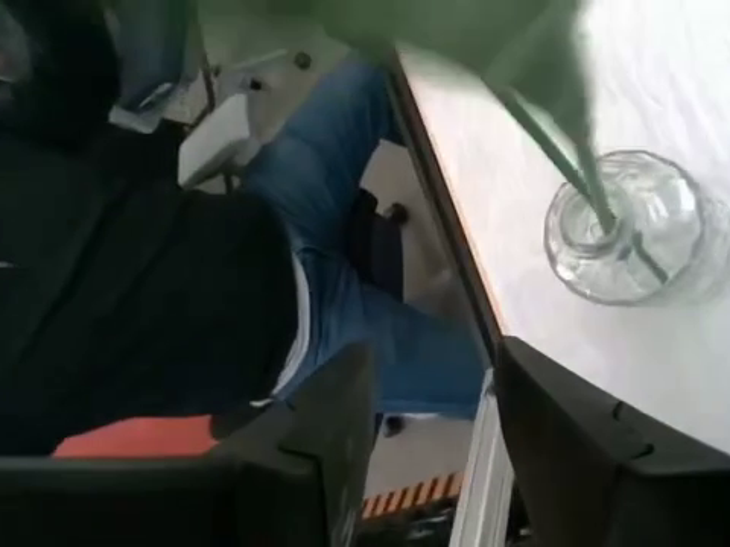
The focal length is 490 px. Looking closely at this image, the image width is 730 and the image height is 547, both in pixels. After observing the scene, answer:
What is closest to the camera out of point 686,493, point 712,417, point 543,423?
point 686,493

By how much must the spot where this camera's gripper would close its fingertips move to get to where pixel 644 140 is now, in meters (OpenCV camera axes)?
(0.144, -0.095, 0.163)

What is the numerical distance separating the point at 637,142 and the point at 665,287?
0.283ft

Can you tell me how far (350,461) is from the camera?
7.6 cm

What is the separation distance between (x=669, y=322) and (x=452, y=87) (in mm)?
238

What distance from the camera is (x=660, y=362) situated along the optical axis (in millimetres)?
258

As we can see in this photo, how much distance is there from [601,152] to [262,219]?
1.366 feet

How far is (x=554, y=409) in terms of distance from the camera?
71mm

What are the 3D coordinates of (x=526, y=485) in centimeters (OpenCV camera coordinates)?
(2.8, 3.7, 8.4)

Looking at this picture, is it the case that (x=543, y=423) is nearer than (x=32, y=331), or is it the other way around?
(x=543, y=423)

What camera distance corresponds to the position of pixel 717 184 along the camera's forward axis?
24.1cm

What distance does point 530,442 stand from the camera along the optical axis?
0.267 feet

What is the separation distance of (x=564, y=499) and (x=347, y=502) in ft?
0.106

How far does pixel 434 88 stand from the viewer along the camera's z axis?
398mm

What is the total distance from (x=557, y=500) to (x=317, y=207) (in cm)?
60.1

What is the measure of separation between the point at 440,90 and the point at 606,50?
13.5 centimetres

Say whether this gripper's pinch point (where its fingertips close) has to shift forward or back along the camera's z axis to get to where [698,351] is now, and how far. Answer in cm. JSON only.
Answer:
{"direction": "forward", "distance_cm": 13.6}

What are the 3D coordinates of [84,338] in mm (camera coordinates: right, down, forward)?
(-259, 60, 461)

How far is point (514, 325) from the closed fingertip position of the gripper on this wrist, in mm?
238

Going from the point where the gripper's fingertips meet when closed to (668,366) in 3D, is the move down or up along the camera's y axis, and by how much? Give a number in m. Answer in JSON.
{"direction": "down", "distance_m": 0.031}

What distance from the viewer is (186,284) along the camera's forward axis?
1.707ft

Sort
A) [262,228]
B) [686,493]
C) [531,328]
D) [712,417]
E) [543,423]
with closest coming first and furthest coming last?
[686,493] → [543,423] → [712,417] → [531,328] → [262,228]

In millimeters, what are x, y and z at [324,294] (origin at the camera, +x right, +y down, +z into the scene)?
(-48, 25, 601)

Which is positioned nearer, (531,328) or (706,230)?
(706,230)

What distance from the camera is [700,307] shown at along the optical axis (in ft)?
0.802

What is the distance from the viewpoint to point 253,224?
596 millimetres

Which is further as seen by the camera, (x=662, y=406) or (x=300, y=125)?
(x=300, y=125)
